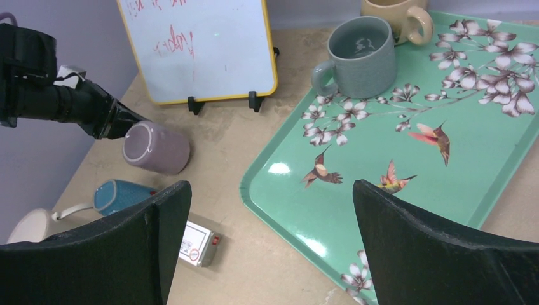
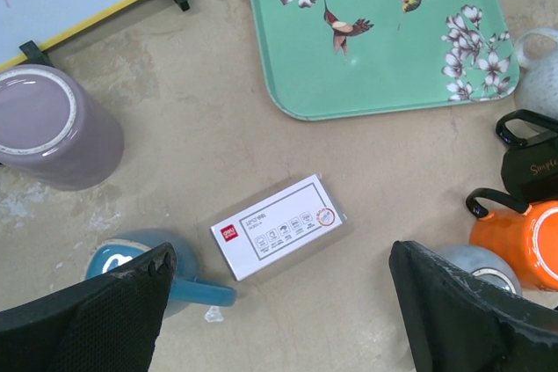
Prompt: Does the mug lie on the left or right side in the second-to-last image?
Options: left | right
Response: right

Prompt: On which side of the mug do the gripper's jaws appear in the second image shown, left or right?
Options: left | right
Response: right

